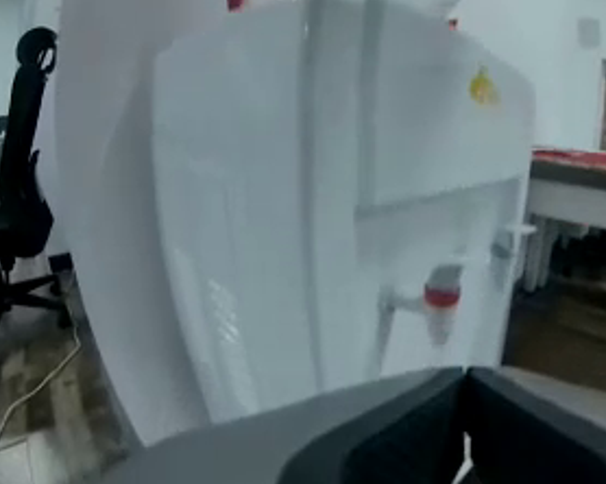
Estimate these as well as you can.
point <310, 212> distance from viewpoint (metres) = 0.145
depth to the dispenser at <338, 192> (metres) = 0.148
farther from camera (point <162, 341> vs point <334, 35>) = point <162, 341>
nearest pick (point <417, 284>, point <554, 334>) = point <417, 284>
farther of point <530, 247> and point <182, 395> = point <530, 247>
